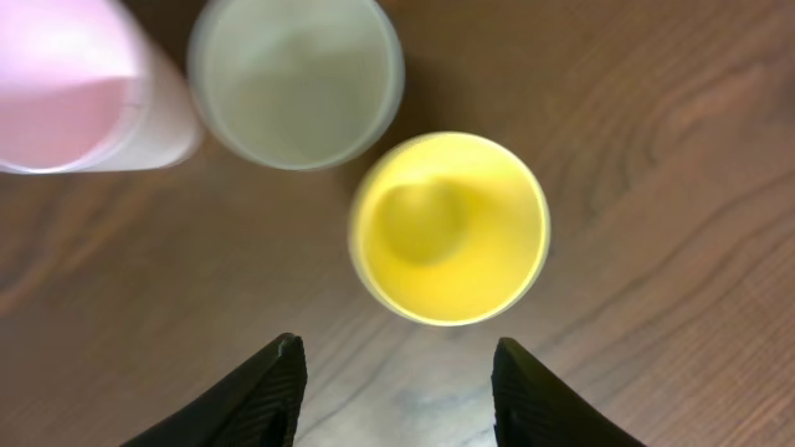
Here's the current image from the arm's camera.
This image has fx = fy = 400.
Operator: 3.7 cm wide hole, the yellow plastic cup at (x=449, y=241) pass or not
Robot: Nope.
Operator: how far apart the pink cup at (x=97, y=116) and the yellow plastic cup at (x=449, y=241)
Robot: 20.8 cm.
